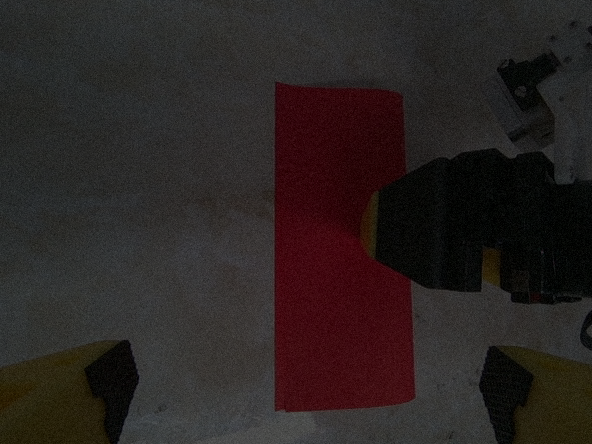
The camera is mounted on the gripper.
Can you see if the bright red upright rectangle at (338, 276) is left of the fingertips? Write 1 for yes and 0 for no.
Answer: 0
